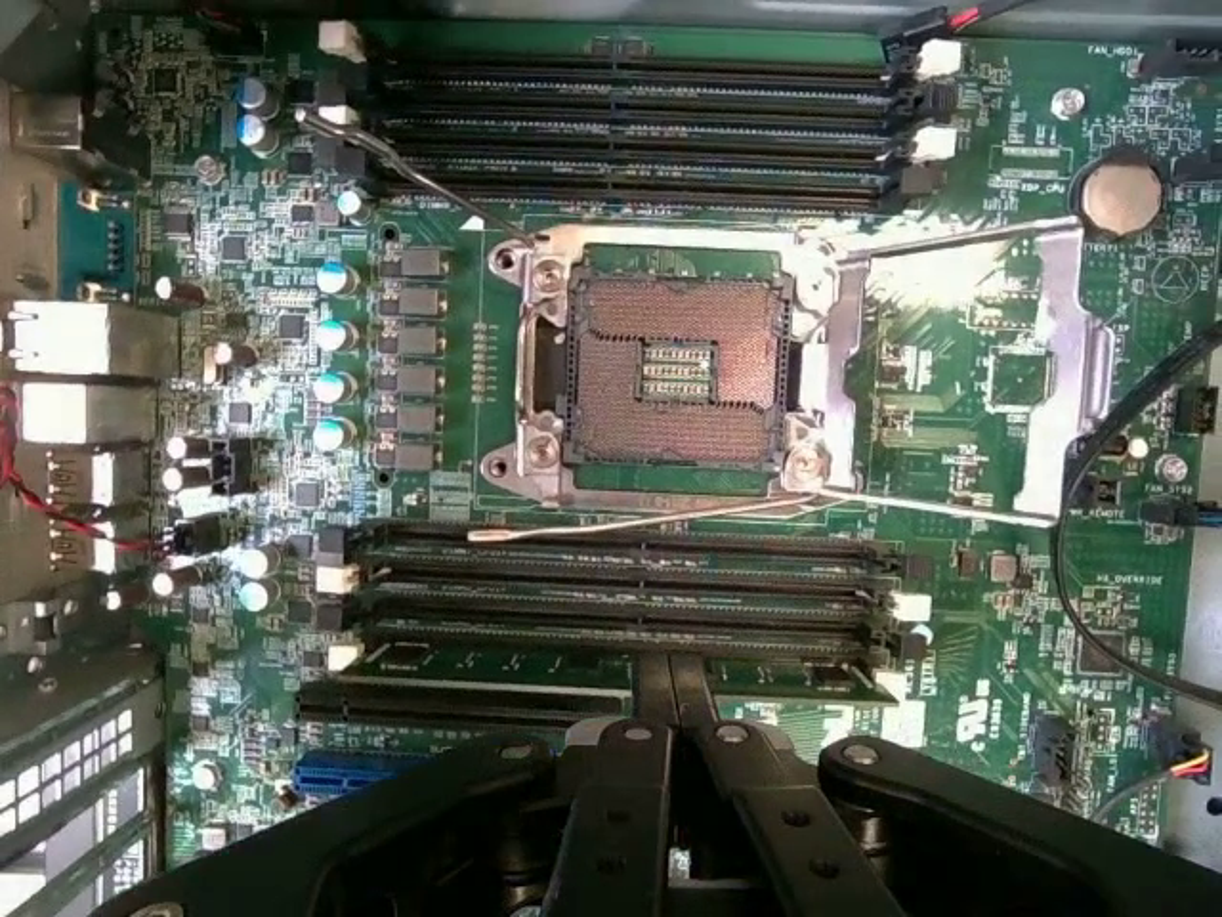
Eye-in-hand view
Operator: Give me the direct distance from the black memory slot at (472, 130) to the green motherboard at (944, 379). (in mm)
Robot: 142mm
